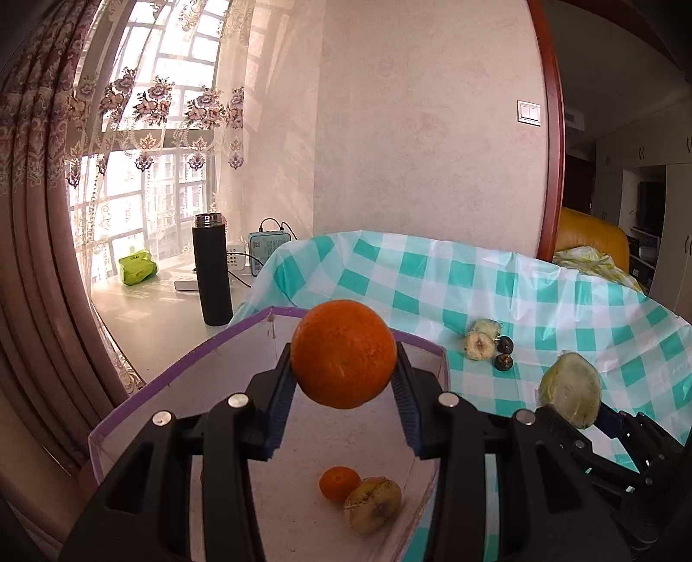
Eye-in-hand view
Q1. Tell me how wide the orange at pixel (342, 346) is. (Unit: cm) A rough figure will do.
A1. 4 cm

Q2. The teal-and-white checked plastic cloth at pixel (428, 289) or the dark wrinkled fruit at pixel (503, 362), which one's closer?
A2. the dark wrinkled fruit

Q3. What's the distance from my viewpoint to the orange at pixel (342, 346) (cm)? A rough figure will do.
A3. 9 cm

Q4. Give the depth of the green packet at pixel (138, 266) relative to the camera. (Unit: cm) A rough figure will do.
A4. 65 cm

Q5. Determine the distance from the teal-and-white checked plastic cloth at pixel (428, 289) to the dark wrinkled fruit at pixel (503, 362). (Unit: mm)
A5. 231 mm

